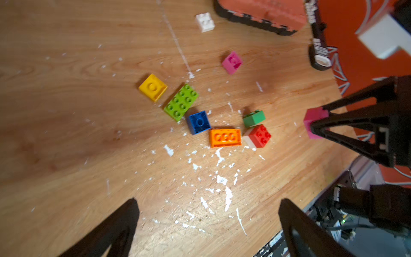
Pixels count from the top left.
What about the case at pixel <262, 15>, within 80cm of the jaw tips? Return a boolean.

true

in the cam frame, jaws up or down toward the white brick at pixel <205, 21>

up

Would a move to the left bring the gripper in line with the orange brick at pixel <225, 137>? Return a boolean.

false

Please report the distance between the lens and the white brick at pixel <205, 21>. Answer in centimetres. Roughly is fine.

about 31cm

how far ahead along the gripper direction is the orange brick at pixel <225, 137>
Answer in centimetres. Roughly is fine.

about 18cm

